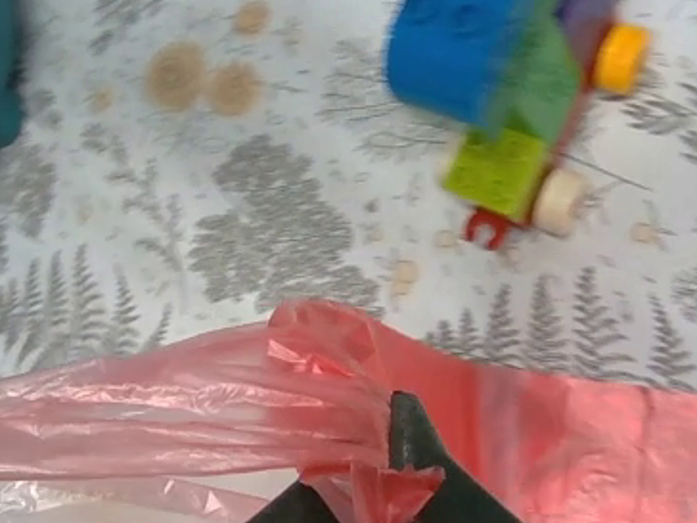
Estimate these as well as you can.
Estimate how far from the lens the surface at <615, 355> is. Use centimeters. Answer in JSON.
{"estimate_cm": 31.0}

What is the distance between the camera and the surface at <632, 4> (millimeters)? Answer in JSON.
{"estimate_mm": 326}

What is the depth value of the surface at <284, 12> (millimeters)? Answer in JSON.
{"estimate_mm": 404}

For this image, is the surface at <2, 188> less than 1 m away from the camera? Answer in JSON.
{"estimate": true}

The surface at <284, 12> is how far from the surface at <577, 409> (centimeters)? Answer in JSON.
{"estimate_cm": 25.0}

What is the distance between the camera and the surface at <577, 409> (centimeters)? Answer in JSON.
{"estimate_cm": 31.4}

